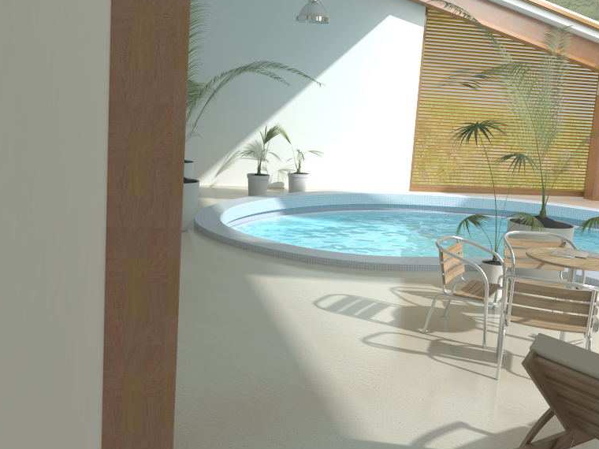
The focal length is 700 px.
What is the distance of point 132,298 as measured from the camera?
286 centimetres

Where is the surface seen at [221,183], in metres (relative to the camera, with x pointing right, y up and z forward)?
(-1.48, 0.79, 13.29)

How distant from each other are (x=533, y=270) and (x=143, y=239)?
5.35 metres

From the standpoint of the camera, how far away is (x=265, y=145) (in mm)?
13351

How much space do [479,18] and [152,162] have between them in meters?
12.1

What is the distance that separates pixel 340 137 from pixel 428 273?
6.52 m

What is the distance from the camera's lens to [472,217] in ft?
22.3

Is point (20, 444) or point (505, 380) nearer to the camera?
point (20, 444)

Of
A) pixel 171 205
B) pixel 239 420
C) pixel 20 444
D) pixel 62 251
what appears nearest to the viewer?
pixel 20 444

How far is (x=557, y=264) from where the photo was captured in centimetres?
511

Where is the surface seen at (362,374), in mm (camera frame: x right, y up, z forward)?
(415, -997, 4686)

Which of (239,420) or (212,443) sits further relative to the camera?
(239,420)

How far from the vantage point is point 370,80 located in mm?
13599

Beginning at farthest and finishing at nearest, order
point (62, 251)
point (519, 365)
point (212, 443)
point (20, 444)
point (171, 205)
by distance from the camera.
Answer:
point (519, 365), point (212, 443), point (171, 205), point (62, 251), point (20, 444)

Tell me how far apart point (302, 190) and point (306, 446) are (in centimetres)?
956

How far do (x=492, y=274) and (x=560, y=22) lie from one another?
877cm

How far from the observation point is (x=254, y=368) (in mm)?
4660

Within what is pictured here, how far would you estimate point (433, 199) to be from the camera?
1349cm

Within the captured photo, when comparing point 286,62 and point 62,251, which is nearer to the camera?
point 62,251

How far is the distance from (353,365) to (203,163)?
885 cm

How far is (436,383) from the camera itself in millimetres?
4629

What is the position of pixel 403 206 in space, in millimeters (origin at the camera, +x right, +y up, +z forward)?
(2012, 344, 13542)

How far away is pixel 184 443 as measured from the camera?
362cm
